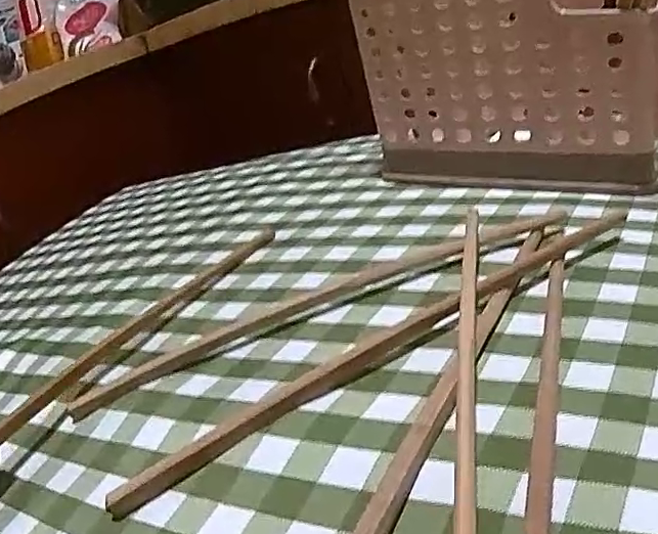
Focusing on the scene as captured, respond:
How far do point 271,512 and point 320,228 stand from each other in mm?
221

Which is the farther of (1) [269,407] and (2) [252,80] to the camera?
(2) [252,80]

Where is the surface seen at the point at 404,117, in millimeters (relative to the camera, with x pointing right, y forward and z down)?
(44, 394, -97)

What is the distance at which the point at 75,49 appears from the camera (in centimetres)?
117.3

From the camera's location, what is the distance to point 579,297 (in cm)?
23.3

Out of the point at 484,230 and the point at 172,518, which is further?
the point at 484,230

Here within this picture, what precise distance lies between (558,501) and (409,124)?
0.293 metres

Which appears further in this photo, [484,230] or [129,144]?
[129,144]

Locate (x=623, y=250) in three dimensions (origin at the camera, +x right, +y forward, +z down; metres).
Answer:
(0.130, 0.261, -0.012)

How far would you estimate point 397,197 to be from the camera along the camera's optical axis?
391mm

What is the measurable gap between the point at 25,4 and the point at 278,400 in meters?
1.330

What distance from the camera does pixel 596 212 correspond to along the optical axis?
0.306 metres

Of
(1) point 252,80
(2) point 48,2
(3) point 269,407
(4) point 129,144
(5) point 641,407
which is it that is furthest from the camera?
(2) point 48,2

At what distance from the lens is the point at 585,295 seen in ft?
0.764

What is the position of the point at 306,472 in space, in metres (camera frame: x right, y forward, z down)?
(-0.008, 0.180, 0.060)

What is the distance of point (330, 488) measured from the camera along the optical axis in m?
0.171

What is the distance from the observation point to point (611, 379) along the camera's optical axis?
0.182 meters

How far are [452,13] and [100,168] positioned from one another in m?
0.744

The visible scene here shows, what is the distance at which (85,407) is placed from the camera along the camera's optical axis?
25.1 cm

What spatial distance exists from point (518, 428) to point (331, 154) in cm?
39.3

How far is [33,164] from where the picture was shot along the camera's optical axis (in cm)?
84.8

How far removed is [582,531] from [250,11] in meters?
0.855

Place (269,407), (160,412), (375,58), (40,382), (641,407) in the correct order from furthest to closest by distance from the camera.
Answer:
(375,58)
(40,382)
(160,412)
(269,407)
(641,407)
